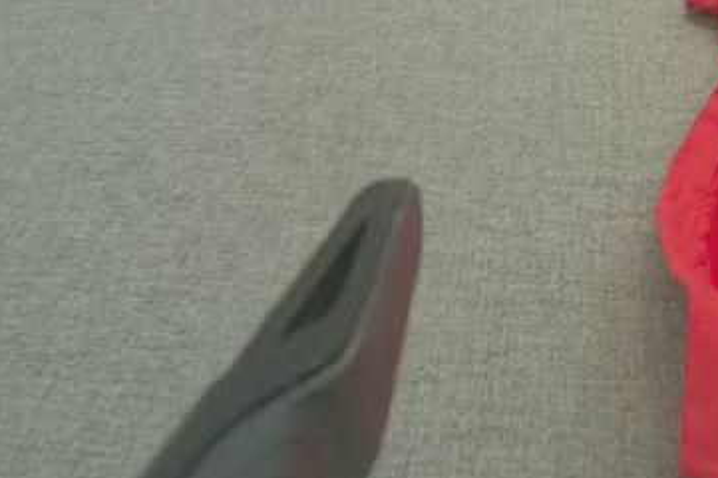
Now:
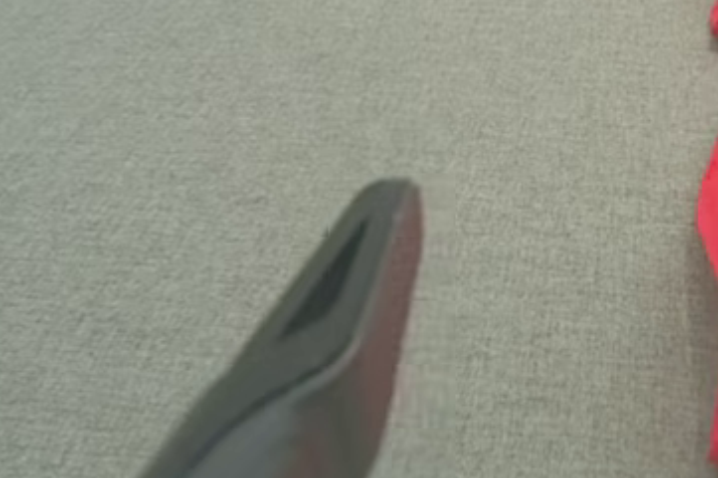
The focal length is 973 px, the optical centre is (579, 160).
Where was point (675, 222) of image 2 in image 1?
[649, 216]
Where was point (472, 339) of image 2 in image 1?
[419, 358]
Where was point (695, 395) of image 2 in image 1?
[670, 420]
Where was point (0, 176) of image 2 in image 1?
out of view
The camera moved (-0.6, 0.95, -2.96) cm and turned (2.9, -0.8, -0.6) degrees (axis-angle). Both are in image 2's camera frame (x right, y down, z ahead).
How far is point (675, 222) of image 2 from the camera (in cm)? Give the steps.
Same point in image 1: (649, 216)
Lens distortion: small
Without the rotation = (649, 216) rotated by (-2.9, 0.8, 0.6) degrees = (662, 266)
Disparity in y = 266 - 222 = 44 px
Pixels from centre = 266 - 160 = 106 px
Depth = (focal length * move down - pixels from centre * move ahead) / disparity = (973 * 0.95 - 106 * (-2.96)) / 44 = (924.35 - (-313.76)) / 44 = 1238.11 / 44 = 28.1 cm
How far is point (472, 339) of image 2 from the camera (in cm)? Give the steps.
Same point in image 1: (419, 358)
Lens distortion: small
Without the rotation = (419, 358) rotated by (-2.9, 0.8, 0.6) degrees = (429, 408)
Disparity in y = 408 - 339 = 69 px
Pixels from centre = 408 - 160 = 248 px
Depth = (focal length * move down - pixels from centre * move ahead) / disparity = (973 * 0.95 - 248 * (-2.96)) / 69 = (924.35 - (-734.08)) / 69 = 1658.43 / 69 = 24.0 cm
